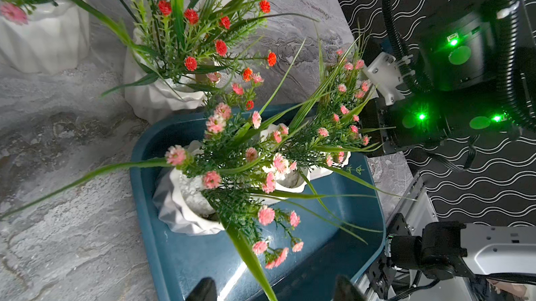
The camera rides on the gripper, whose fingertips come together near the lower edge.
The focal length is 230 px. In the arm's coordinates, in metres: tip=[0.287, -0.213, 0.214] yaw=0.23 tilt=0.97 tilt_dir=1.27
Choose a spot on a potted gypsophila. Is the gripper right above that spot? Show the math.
Potted gypsophila: pixel (47, 17)
Where the gripper would land: (171, 265)
Error right in the image ≈ -0.128 m
Error up in the image ≈ 0.175 m
Image right, in the arm's axes = (cos(yaw), sin(yaw)) = (cos(0.23), sin(0.23)) = (0.974, 0.228)
Image up, in the arm's axes = (-sin(yaw), cos(yaw)) = (-0.228, 0.974)
Move = error right × image right + error up × image up = -0.128 × (0.974, 0.228) + 0.175 × (-0.228, 0.974) = (-0.165, 0.141) m
Goal = tip + move = (0.287, -0.213) + (-0.165, 0.141) = (0.122, -0.072) m
Length of the move = √((-0.165)² + 0.141²) = 0.217 m
Lined up (within 0.02 m)? 0.217 ≥ 0.02, so no
